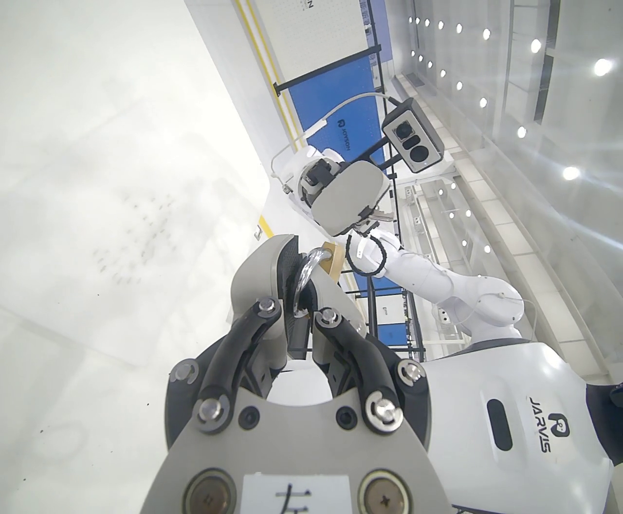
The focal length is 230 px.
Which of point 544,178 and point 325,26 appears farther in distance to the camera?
point 544,178

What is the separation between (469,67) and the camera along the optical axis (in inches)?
171.80

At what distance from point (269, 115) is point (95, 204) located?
2.716 m

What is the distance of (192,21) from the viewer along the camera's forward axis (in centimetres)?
41.4

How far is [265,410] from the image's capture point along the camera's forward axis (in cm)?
6.2

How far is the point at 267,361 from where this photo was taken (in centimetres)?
9.3

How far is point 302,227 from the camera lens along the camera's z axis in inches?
115.15

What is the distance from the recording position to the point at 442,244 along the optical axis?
5181mm

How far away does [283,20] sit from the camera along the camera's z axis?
2190 millimetres

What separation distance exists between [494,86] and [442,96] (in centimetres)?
160.9

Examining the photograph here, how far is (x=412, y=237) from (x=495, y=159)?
2.169m

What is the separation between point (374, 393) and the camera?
0.063 m

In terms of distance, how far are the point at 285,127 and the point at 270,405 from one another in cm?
336.0

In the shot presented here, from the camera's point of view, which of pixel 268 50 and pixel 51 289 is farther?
pixel 268 50

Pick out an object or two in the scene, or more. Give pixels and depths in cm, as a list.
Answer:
- shackle (304, 278): 11.8 cm

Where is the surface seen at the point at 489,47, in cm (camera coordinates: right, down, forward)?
(333.3, -375.1, 374.4)

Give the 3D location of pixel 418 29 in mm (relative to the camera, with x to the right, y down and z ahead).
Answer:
(2723, -5375, 5074)

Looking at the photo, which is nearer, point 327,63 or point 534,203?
point 327,63
